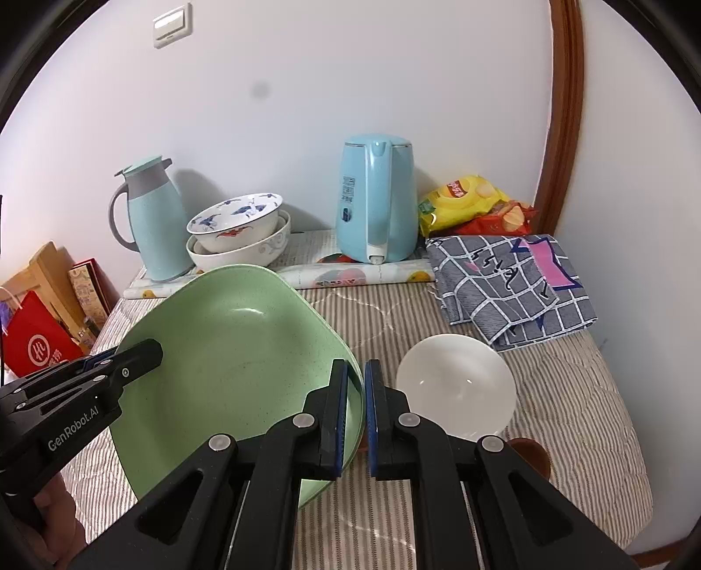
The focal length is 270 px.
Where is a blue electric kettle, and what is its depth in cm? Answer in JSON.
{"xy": [377, 197], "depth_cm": 32.7}
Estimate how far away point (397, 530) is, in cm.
18.1
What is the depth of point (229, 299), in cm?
16.0
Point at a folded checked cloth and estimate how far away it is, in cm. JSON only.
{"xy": [508, 285], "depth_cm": 36.1}
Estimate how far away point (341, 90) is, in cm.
38.6
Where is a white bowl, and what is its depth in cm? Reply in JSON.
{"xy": [455, 386], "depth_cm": 28.8}
